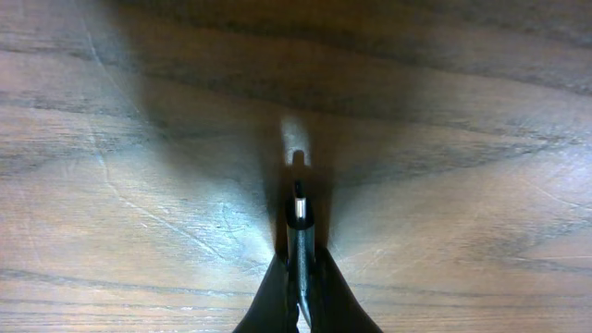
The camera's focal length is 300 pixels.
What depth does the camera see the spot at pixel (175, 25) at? The distance from the camera to the spot at pixel (175, 25) is 0.049 metres.
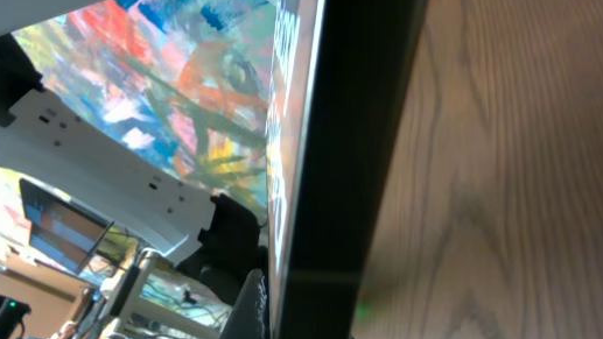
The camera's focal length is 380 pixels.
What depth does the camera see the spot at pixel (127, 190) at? The distance from the camera to the spot at pixel (127, 190) is 0.317 metres.
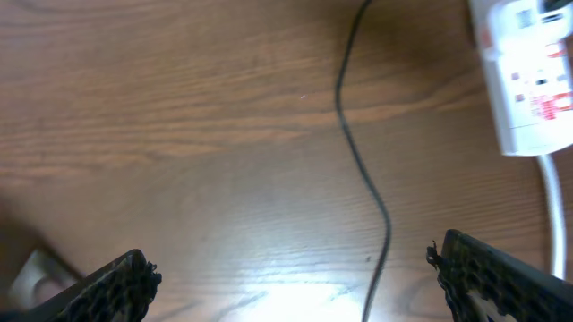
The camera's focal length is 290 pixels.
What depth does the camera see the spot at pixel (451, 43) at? The distance from the camera to the spot at pixel (451, 43) is 0.323 metres.
